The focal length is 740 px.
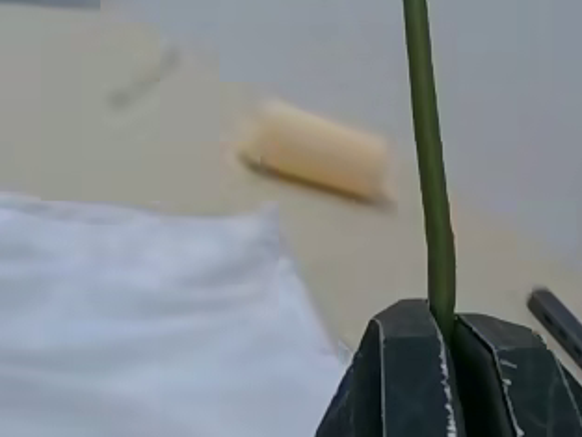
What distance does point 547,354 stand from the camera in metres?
0.073

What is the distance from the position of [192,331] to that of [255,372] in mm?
46

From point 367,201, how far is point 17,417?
0.408m

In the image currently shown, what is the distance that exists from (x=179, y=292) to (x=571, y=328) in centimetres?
29.9

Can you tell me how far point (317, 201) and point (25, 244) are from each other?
0.842 ft

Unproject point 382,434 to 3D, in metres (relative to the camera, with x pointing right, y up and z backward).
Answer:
(0.008, -0.019, -0.063)

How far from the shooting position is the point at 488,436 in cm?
6.6

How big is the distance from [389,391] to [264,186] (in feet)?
1.820

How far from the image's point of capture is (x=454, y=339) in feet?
0.268

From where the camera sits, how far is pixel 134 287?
1.408 feet

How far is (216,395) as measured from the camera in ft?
1.179

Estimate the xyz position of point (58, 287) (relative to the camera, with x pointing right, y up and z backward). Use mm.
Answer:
(-124, -38, -412)

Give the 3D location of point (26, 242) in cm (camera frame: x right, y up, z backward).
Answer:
(-15.1, -1.5, -44.4)

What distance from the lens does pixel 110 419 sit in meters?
0.326

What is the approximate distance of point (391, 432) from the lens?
63mm

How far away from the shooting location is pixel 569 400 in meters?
0.066

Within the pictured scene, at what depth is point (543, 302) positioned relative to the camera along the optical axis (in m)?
0.565
